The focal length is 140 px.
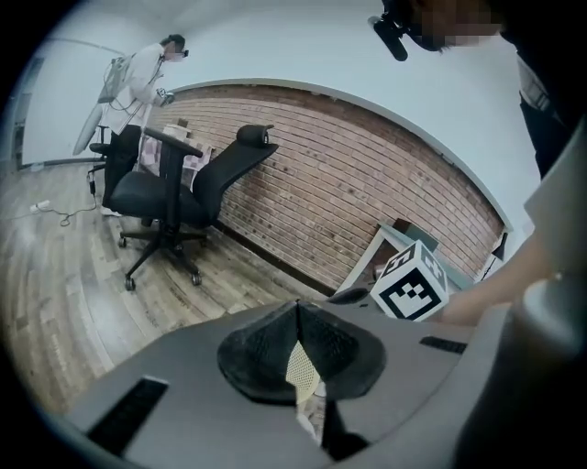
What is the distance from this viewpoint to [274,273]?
3.749 ft

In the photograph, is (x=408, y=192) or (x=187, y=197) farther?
(x=408, y=192)

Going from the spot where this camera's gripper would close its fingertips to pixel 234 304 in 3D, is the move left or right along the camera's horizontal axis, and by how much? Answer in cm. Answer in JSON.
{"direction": "left", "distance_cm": 35.7}

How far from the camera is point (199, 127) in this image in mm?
1167

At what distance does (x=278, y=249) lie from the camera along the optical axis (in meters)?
1.185

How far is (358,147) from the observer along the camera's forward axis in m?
0.828

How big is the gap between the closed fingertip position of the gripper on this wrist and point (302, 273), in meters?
1.092

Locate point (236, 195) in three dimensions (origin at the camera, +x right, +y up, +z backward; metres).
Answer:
(-0.528, 0.337, -1.193)

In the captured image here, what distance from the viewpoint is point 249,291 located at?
33.92 inches

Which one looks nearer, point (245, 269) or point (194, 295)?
point (194, 295)

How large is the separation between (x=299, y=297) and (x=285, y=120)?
1394 mm

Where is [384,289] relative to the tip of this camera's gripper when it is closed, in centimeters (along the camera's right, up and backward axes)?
(9.1, -1.0, -2.0)

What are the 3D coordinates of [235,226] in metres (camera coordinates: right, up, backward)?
(-0.562, 0.054, -1.271)

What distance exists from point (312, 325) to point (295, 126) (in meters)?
1.206

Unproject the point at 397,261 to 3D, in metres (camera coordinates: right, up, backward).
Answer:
(0.132, -0.037, -0.151)

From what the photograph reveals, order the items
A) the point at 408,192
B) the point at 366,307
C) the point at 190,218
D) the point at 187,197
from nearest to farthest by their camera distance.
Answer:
1. the point at 366,307
2. the point at 190,218
3. the point at 187,197
4. the point at 408,192

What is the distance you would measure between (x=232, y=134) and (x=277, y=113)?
46.7 centimetres

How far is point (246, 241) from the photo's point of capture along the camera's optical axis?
1.257 m

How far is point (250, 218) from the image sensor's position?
3.934 ft

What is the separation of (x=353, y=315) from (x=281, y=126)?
4.114ft

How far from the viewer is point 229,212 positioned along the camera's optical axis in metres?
1.258

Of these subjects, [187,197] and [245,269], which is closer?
[187,197]

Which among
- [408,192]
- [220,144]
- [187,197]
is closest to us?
[187,197]

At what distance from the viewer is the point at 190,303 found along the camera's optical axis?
0.593 metres

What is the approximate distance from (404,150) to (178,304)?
5.493 feet

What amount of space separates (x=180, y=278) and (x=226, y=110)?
154.2 cm

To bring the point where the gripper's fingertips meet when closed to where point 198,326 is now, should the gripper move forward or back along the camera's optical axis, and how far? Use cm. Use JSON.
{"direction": "back", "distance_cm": 5.3}
